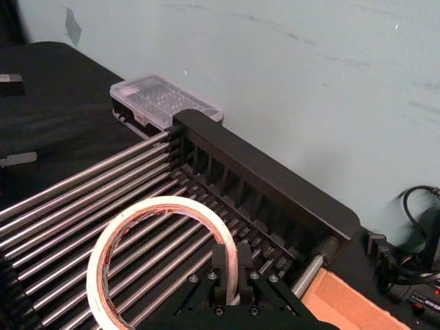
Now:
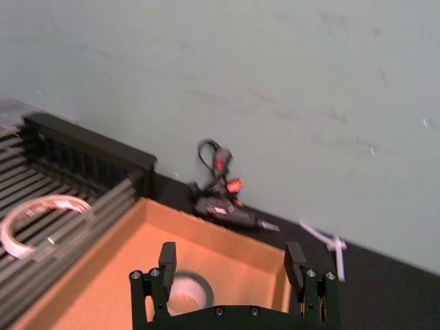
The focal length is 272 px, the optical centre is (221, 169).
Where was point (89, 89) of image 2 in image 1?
[248, 77]
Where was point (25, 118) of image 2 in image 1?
[173, 117]
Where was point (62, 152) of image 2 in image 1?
[214, 168]
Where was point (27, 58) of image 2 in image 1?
[177, 29]
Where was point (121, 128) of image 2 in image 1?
[282, 133]
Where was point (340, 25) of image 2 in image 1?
out of view
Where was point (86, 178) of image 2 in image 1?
[239, 207]
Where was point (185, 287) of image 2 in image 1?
out of view
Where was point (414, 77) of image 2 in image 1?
out of view
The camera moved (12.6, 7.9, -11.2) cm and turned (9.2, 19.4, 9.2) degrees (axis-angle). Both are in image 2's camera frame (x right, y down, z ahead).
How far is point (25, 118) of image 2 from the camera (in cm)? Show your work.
Match in image 1: (173, 117)
Lens distortion: small
With the camera's turn undone = (173, 117) rotated by (-9.2, -19.4, -9.2) degrees = (64, 175)
Shift in y = 175 - 118 = 57 px
Pixels from centre = 175 - 169 = 6 px
Depth = (focal length * move down - pixels from centre * move ahead) / shift = (272 * 7.9 - 6 * (-11.2)) / 57 = (2148.8 - (-67.2)) / 57 = 2216 / 57 = 38.9 cm
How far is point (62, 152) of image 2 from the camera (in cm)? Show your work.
Match in image 1: (214, 168)
Lens distortion: small
With the camera's turn undone = (214, 168) rotated by (-9.2, -19.4, -9.2) degrees = (120, 223)
Shift in y = 223 - 152 = 71 px
Pixels from centre = 223 - 169 = 54 px
Depth = (focal length * move down - pixels from centre * move ahead) / shift = (272 * 7.9 - 54 * (-11.2)) / 71 = (2148.8 - (-604.8)) / 71 = 2753.6 / 71 = 38.8 cm
